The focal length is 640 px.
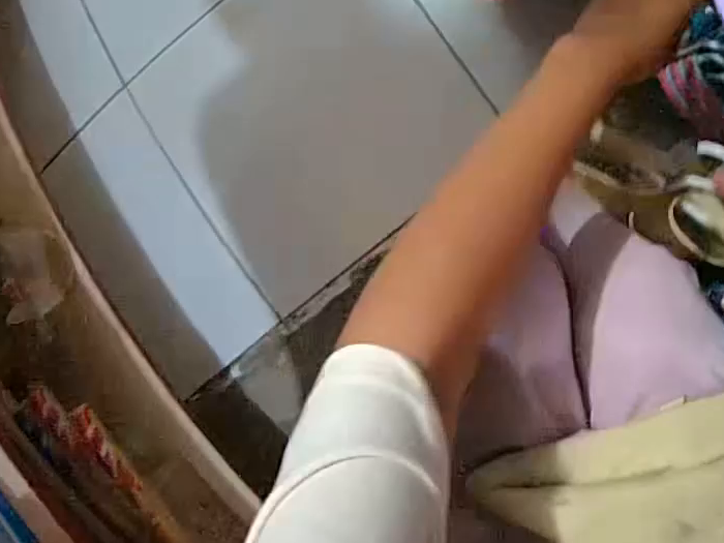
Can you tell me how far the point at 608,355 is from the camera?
35.6 centimetres

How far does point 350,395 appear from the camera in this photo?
0.250 meters

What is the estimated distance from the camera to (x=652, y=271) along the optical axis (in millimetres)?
346

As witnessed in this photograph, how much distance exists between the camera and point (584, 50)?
1.041 feet

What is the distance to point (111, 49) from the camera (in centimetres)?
89.6
